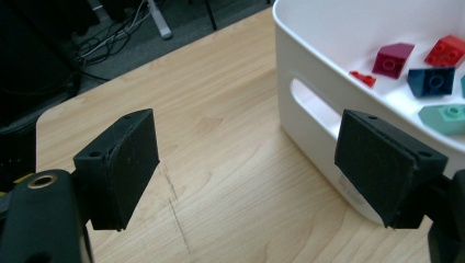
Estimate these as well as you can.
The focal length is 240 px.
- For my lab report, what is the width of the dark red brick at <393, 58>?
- ~3.2 cm
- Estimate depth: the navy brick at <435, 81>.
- ~26.7 cm
